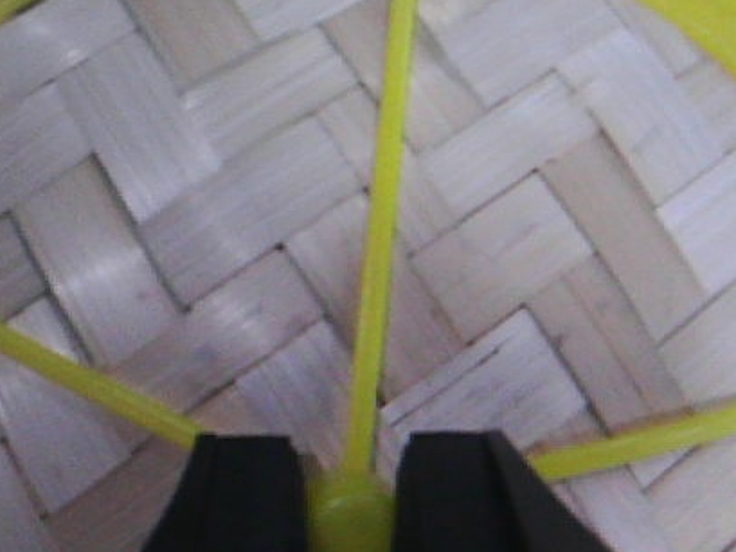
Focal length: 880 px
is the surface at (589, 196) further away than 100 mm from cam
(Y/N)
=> Y.
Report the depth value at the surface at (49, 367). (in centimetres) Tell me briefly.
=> The camera is separated from the surface at (49, 367) by 13.9 cm.
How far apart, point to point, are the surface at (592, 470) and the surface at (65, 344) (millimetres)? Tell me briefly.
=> The Euclidean distance from the surface at (592, 470) to the surface at (65, 344) measures 87 mm.
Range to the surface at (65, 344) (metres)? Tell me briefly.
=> The surface at (65, 344) is at a depth of 0.140 m.
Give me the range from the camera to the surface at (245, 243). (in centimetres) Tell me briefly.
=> In this image, the depth of the surface at (245, 243) is roughly 14.6 cm.
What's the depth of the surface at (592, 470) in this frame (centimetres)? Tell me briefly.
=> In camera coordinates, the surface at (592, 470) has a depth of 14.5 cm.
